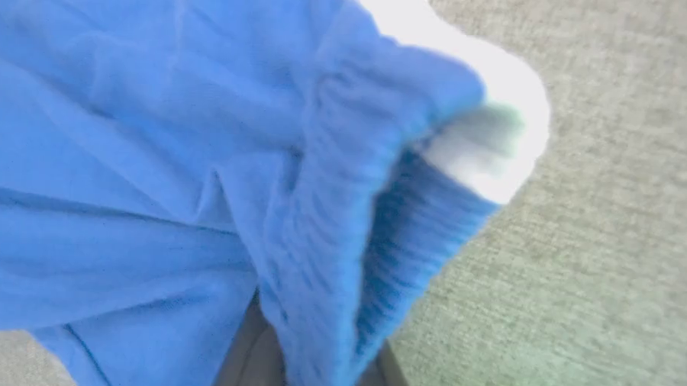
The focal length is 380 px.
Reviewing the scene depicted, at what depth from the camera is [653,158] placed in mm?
84

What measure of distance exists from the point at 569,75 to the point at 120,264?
0.416 ft

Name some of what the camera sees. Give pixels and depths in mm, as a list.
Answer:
- garment (75, 166): 112 mm

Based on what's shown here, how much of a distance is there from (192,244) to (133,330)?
0.035 meters

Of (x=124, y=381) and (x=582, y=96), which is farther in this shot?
(x=124, y=381)

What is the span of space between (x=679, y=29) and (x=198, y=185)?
11.4 centimetres

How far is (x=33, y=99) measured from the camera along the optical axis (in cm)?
11.5

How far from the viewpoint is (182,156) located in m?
0.104

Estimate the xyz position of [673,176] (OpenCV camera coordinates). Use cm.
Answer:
(6.6, -0.3, 8.3)

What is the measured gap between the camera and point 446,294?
0.091 meters

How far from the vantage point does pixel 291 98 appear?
3.66 inches

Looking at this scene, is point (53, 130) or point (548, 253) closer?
point (548, 253)

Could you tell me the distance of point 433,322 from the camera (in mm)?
91

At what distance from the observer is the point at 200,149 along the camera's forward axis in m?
0.102

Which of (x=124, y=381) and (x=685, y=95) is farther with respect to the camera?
(x=124, y=381)

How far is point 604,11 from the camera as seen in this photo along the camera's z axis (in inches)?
3.44

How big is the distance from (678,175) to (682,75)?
0.066 ft

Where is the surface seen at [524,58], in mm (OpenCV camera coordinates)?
(39, -29, 89)
